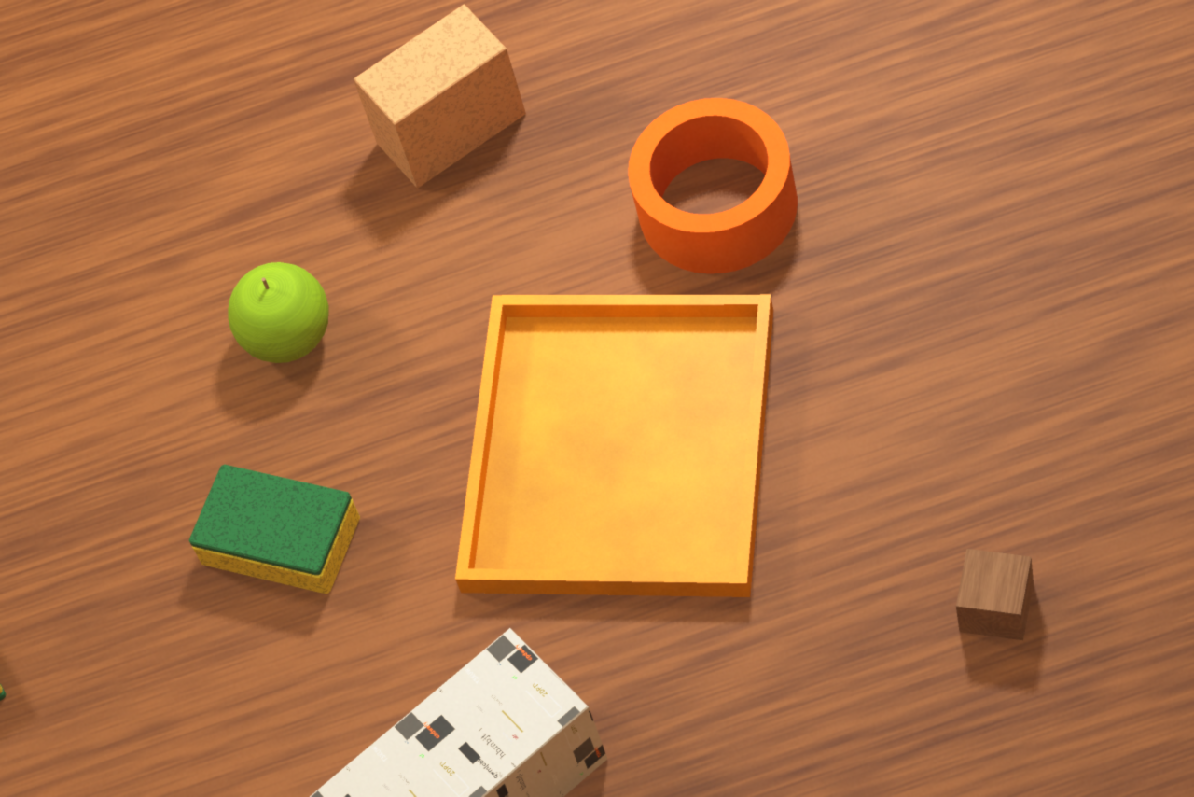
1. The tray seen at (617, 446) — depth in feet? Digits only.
6.7
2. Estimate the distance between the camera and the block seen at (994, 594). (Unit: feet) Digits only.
6.3
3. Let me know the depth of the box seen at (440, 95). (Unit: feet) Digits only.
7.0
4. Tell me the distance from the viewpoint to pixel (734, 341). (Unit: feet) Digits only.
6.8
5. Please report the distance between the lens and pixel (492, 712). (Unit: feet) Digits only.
6.2
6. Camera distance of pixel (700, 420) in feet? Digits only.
6.7
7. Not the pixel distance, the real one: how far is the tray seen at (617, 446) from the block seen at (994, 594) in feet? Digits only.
0.9
